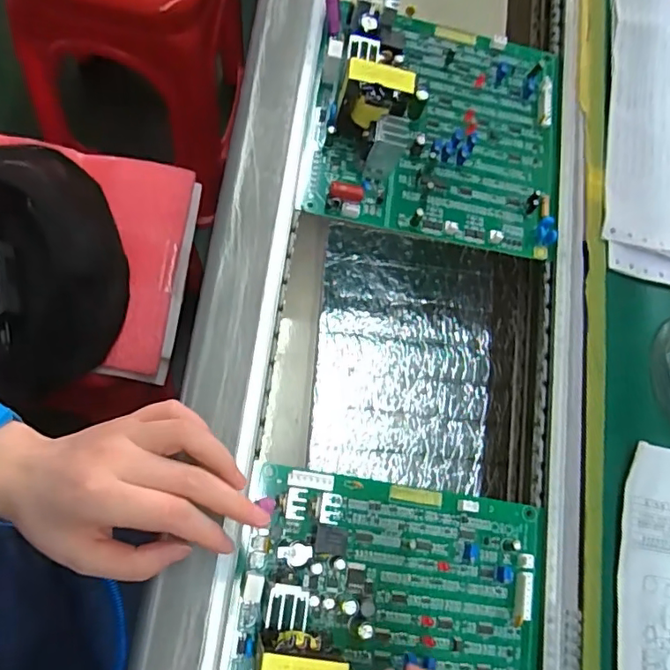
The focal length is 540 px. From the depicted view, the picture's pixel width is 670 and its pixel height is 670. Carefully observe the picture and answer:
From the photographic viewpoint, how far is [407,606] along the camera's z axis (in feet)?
1.008

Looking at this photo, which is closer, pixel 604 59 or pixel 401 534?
pixel 401 534

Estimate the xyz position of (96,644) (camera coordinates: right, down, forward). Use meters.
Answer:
(-0.185, 0.241, 0.384)

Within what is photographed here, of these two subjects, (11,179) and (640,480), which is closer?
(640,480)

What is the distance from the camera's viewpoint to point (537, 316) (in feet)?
1.318

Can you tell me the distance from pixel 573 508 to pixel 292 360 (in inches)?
8.96

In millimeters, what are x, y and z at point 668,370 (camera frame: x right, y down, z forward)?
(231, 29, 390)

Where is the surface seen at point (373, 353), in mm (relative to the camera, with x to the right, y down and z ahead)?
(31, 20, 458)

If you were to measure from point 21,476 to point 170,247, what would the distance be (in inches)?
15.66

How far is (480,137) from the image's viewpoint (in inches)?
16.65

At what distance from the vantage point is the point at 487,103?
1.431 feet

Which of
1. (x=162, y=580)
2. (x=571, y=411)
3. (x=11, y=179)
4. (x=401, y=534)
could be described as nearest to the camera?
(x=162, y=580)

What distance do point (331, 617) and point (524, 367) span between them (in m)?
0.224

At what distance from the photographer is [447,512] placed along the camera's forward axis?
0.330m

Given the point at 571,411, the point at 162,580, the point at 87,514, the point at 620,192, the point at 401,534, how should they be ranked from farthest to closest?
1. the point at 620,192
2. the point at 571,411
3. the point at 401,534
4. the point at 162,580
5. the point at 87,514

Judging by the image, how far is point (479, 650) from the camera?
1.007 ft

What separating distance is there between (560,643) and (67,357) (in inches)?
20.51

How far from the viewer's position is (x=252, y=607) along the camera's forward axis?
29.0cm

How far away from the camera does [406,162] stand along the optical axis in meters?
0.405

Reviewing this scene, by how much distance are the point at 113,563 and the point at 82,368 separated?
1.221ft

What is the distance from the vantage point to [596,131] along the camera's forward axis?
0.433 m

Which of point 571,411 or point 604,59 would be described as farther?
point 604,59

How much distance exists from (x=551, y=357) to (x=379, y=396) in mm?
134
